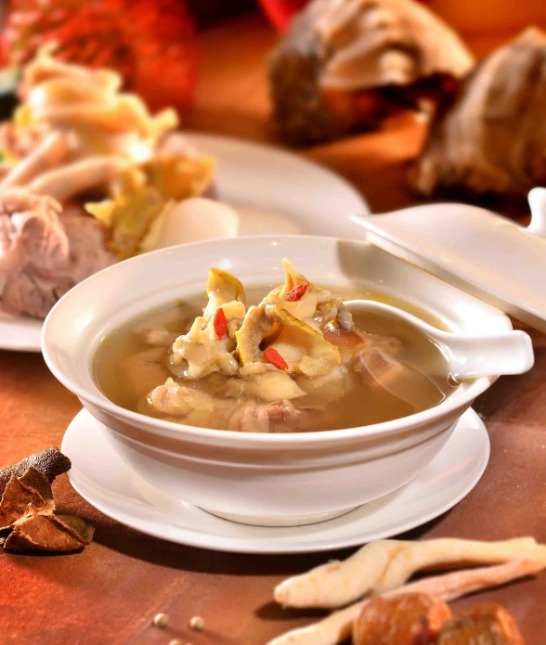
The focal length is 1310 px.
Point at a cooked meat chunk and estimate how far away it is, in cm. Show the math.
Pixel: (224, 410)
Edges: (148, 397), (300, 421)
Span in pixels = √((300 - 148)² + (421 - 397)²) = 154 px
True span ≈ 6.0 cm
Distance from the camera = focal length × true span / span in pixels = 1310 × 6.0 / 154 = 51.0 cm
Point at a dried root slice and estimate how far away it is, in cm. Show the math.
Pixel: (339, 578)
Edges: (279, 603), (406, 543)
Span in pixels = √((406 - 279)² + (603 - 543)²) = 140 px
True span ≈ 5.0 cm
Distance from the camera = focal length × true span / span in pixels = 1310 × 5.0 / 140 = 46.8 cm
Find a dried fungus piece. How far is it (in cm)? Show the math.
Pixel: (49, 534)
Edges: (7, 536), (93, 531)
Span in pixels = √((93 - 7)² + (536 - 531)²) = 86 px
True span ≈ 3.3 cm
Distance from the camera = focal length × true span / span in pixels = 1310 × 3.3 / 86 = 50.3 cm
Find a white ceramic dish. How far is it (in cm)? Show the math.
Pixel: (250, 455)
Edges: (42, 347), (461, 414)
Span in pixels = √((461 - 42)² + (414 - 347)²) = 424 px
True span ≈ 15.8 cm
Distance from the camera = focal length × true span / span in pixels = 1310 × 15.8 / 424 = 48.8 cm
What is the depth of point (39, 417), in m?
0.62
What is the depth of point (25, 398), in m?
0.64
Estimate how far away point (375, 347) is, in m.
0.55
